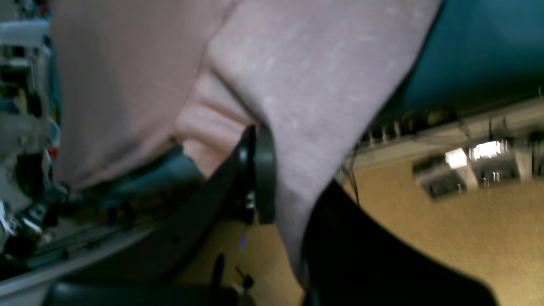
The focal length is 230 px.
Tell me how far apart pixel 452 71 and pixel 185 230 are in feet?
0.367

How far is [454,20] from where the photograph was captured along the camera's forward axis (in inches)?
3.46

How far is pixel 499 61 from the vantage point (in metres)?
0.083

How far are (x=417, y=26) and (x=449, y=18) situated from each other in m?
0.011

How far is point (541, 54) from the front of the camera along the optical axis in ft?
0.253

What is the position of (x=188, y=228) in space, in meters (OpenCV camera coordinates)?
(-0.022, 0.019, 0.060)

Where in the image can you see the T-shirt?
(297, 64)

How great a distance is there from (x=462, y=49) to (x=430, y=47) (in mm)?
11

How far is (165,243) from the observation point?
5.5 cm

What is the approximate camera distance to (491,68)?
8.5 centimetres

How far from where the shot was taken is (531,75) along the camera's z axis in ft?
0.262

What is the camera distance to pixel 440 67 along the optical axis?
3.67 inches

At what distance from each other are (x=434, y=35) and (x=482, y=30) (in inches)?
0.59

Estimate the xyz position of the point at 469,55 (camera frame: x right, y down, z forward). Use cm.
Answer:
(7.5, -3.7, 8.7)

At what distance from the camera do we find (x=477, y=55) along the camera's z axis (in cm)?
8.6
